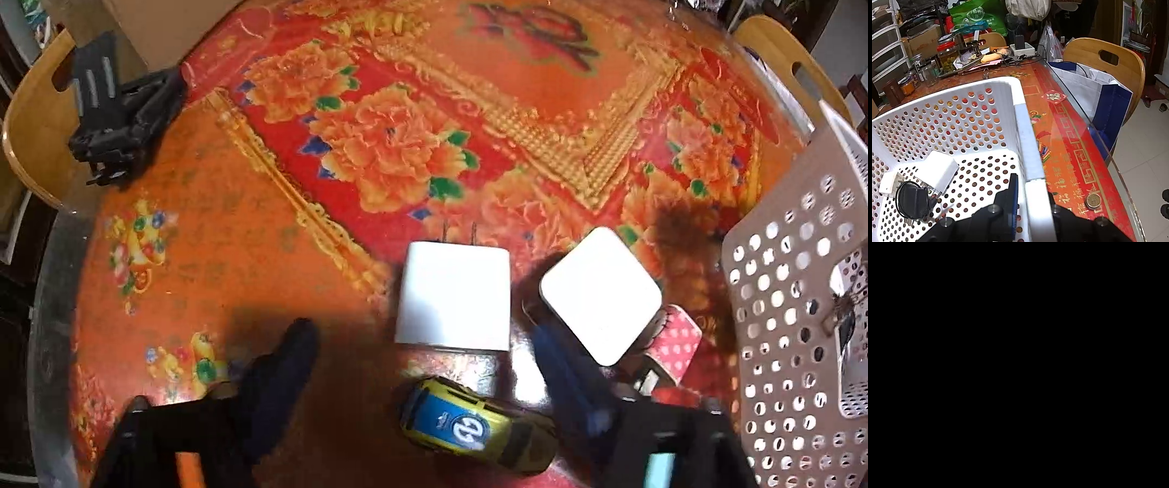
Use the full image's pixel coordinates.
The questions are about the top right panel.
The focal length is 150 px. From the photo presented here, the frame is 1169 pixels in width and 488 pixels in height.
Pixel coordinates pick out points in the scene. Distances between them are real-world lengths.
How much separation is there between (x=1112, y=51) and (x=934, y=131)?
61.2cm

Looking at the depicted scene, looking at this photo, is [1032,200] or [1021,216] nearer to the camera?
[1032,200]

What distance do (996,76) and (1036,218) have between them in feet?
1.70

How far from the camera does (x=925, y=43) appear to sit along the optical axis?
0.84m

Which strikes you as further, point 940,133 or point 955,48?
point 955,48

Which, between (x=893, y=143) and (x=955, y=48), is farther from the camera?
(x=955, y=48)

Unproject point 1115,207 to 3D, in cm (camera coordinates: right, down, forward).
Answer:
(13.1, 11.3, 15.4)

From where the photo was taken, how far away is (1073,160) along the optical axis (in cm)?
22.6

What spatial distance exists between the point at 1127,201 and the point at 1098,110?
36.5 centimetres

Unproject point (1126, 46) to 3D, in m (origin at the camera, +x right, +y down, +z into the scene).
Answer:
(1.355, -1.011, 1.468)

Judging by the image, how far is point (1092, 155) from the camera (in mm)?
228

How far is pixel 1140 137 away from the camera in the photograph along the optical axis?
1133 millimetres

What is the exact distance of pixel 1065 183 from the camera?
19.7cm

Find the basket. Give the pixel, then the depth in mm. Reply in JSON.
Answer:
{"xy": [1024, 127], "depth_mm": 106}

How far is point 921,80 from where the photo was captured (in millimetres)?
649

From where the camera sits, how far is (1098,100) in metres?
0.45

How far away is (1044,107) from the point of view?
0.34 m

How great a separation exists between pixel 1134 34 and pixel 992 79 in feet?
6.91
